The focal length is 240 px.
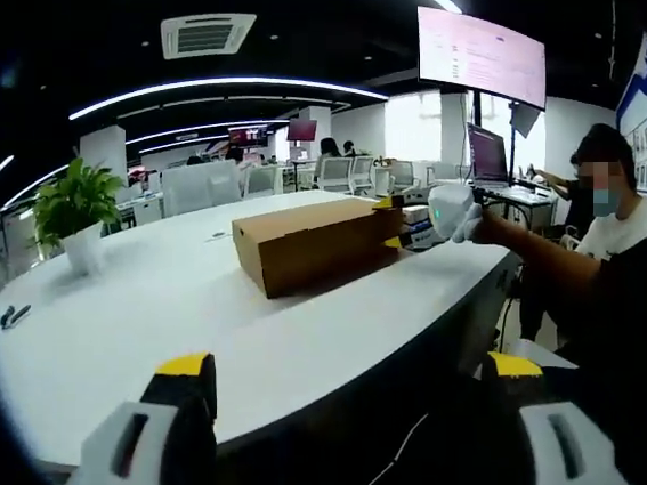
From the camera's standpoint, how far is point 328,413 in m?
0.20

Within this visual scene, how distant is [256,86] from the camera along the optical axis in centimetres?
415.2

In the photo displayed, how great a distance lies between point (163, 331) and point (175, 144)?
6203mm

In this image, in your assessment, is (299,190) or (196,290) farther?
(299,190)

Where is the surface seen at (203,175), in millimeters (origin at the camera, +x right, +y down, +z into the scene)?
(-679, -381, 1203)

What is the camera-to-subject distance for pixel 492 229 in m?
0.28

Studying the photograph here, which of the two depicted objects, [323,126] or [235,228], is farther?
[323,126]

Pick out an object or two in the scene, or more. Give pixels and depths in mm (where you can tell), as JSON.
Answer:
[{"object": "seated person", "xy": [611, 221]}, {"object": "shoe box", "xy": [315, 243], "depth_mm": 377}, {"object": "white bench", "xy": [132, 318]}, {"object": "potted plant", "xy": [75, 210]}]

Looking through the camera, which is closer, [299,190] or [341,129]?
[299,190]

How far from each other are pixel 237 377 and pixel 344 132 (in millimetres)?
6660

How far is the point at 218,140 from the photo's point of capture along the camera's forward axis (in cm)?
508.0

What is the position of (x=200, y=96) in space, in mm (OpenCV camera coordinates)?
(-2628, -3046, 3868)

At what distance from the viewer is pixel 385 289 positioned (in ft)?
1.18

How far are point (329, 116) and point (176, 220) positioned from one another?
5835mm

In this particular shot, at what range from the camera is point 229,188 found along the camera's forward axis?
127.9 cm

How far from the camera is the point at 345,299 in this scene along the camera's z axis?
34.0cm

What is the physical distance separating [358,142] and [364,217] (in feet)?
20.17

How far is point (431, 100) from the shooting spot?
4.22 meters
